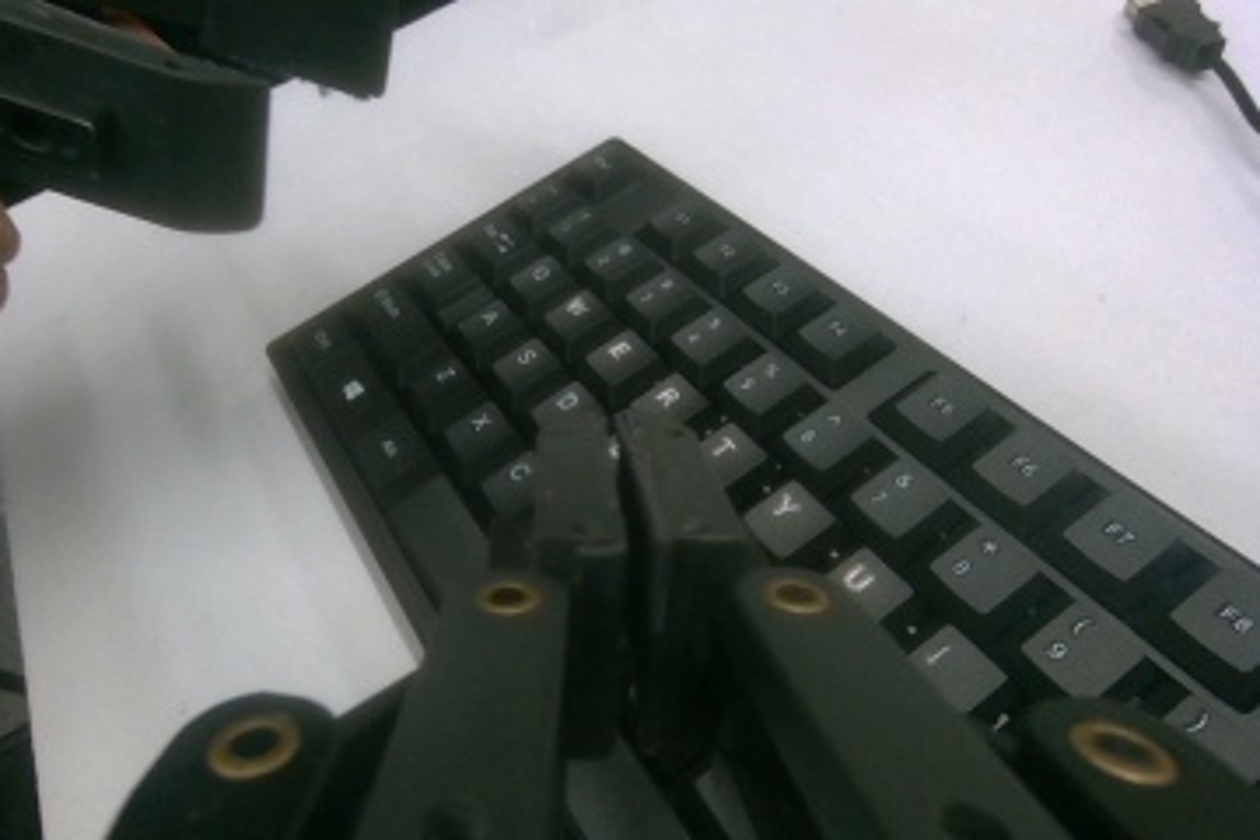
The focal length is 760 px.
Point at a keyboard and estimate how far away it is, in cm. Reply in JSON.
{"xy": [607, 302], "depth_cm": 20.0}
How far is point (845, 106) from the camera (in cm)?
25.8
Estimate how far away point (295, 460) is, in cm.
21.2
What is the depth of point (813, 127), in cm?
25.5
